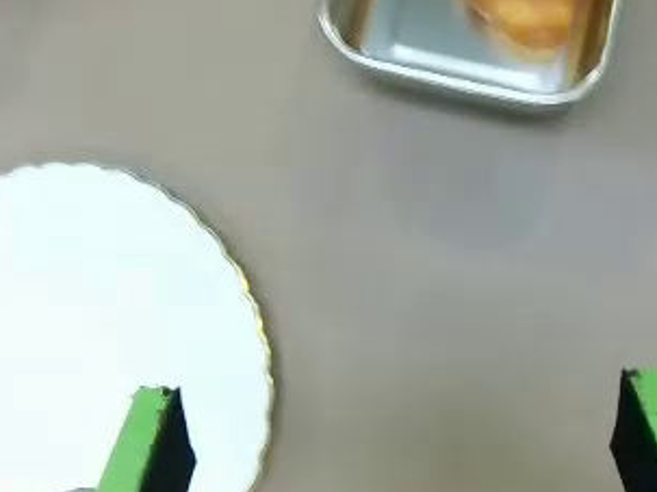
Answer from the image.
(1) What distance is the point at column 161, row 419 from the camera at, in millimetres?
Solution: Maybe 134 mm.
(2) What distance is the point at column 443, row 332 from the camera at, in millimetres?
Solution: Maybe 359 mm.
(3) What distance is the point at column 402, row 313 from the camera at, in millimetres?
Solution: Maybe 363 mm.
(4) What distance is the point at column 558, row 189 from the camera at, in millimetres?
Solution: Maybe 356 mm.
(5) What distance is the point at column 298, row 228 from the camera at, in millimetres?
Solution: Maybe 375 mm.
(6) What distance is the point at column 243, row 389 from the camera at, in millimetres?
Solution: Maybe 355 mm.
